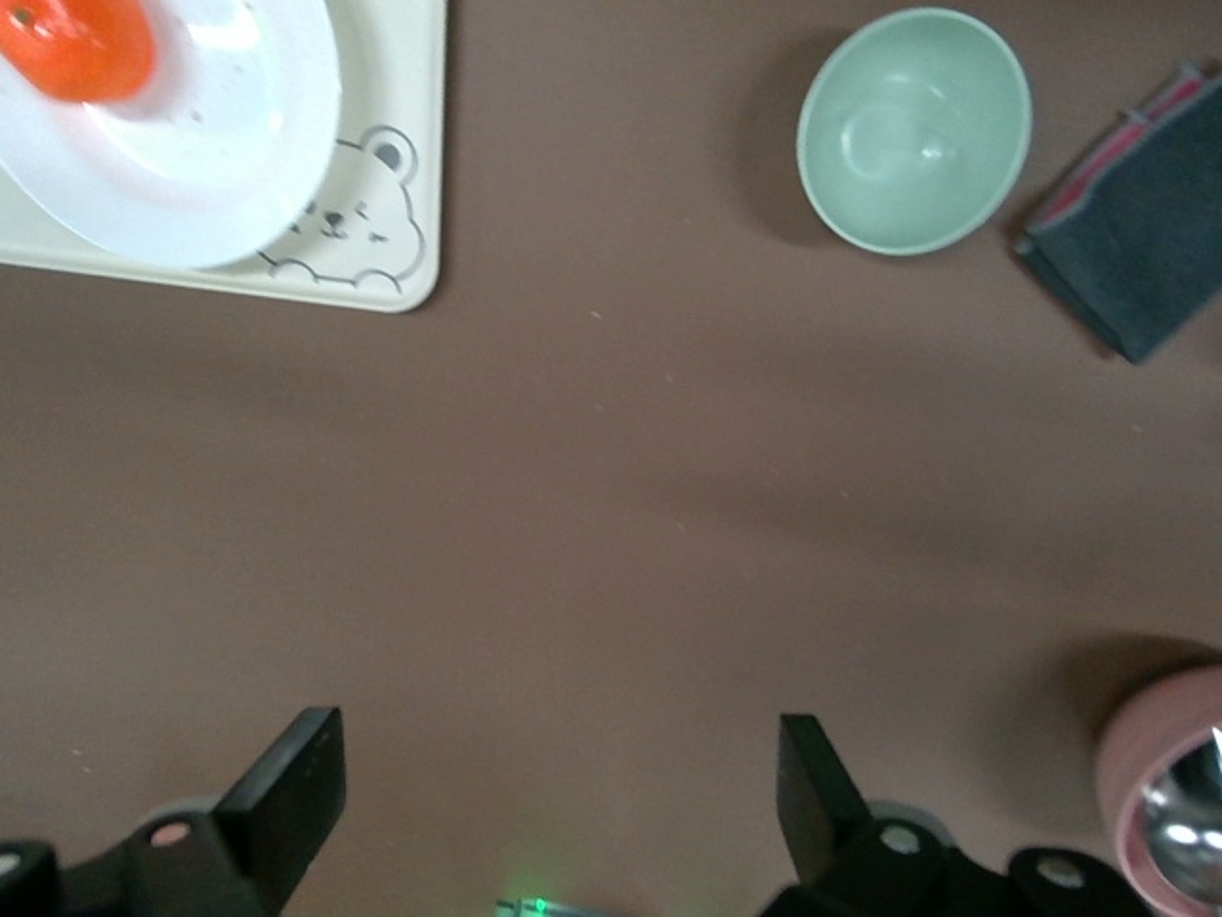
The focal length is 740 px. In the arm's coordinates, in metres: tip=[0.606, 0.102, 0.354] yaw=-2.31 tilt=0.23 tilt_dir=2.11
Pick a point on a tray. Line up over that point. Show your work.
Tray: at (375, 209)
Going straight down, the gripper lands at: (630, 374)
Error right in the picture ≈ -0.162 m
Error up in the picture ≈ 0.108 m
Picture right, in the arm's axes = (cos(yaw), sin(yaw)) = (cos(-2.31), sin(-2.31)) = (-0.674, -0.739)
Picture up, in the arm's axes = (-sin(yaw), cos(yaw)) = (0.739, -0.674)
Move = error right × picture right + error up × picture up = -0.162 × (-0.674, -0.739) + 0.108 × (0.739, -0.674) = (0.189, 0.047) m
Goal = tip + move = (0.606, 0.102) + (0.189, 0.047) = (0.795, 0.149) m
Distance to move = √(0.189² + 0.047²) = 0.195 m
Lined up before moving (within 0.02 m)? 0.195 ≥ 0.02, so no
